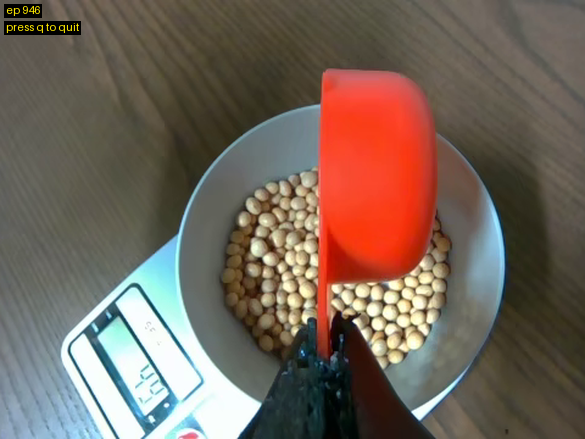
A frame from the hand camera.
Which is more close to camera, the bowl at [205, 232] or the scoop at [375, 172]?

The scoop

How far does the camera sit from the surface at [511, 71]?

24.2 cm

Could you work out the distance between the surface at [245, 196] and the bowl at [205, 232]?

2.6 cm

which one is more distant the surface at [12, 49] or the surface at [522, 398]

The surface at [12, 49]

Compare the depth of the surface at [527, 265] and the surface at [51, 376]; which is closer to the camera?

The surface at [527, 265]

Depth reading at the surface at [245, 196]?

18.2 cm

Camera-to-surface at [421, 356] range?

15.5 cm

